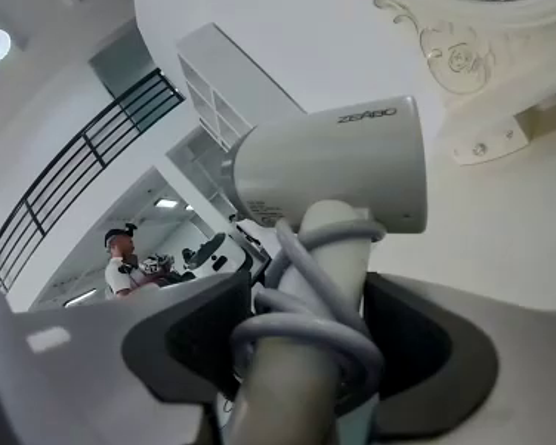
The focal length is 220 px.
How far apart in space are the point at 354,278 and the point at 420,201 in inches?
1.90

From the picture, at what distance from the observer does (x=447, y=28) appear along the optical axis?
0.236 m

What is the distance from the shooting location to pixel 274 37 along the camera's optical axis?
2.087 feet

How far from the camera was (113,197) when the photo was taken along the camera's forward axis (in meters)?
2.770

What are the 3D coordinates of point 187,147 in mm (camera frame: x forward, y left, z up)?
(3201, 1424, 1096)

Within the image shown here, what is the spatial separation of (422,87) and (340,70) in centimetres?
26.8

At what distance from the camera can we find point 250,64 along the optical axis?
0.879 metres

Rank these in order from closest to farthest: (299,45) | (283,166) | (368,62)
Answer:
1. (283,166)
2. (368,62)
3. (299,45)

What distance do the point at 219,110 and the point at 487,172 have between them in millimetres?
1199

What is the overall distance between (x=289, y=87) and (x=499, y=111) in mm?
824

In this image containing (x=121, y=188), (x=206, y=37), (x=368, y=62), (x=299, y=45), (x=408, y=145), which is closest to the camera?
(x=408, y=145)

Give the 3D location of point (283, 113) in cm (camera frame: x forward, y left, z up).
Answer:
(92.5, -1.6, 49.2)

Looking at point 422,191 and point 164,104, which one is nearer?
point 422,191

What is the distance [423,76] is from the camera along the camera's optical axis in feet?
1.211

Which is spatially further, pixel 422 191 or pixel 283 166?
pixel 283 166

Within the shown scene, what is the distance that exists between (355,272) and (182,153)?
3.662m

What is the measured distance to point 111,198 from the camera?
9.086 feet

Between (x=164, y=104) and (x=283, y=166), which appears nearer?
(x=283, y=166)

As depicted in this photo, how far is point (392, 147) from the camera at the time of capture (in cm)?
9.0

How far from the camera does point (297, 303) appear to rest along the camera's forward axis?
0.094 m

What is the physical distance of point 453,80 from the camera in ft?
1.039

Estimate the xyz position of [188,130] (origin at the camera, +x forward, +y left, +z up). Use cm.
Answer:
(281.6, 126.8, 120.3)

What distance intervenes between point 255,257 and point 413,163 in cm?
235.9
